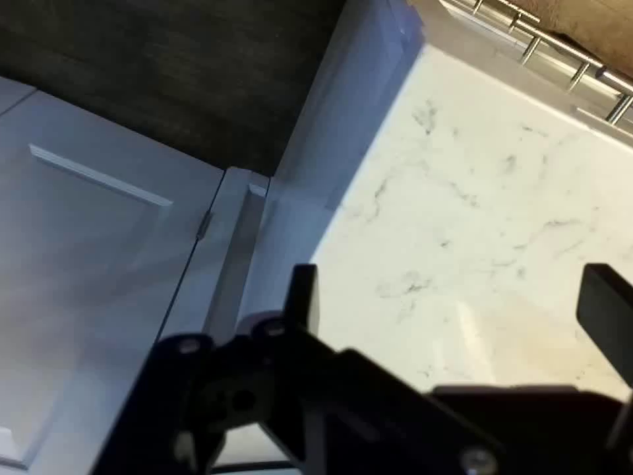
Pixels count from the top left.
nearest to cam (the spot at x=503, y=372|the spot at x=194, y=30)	The spot at x=503, y=372.
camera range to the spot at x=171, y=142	1.28 m.
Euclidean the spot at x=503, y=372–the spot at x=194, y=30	1.02 m.
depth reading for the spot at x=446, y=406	0.09 m.
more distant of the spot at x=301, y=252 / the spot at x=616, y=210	The spot at x=301, y=252.
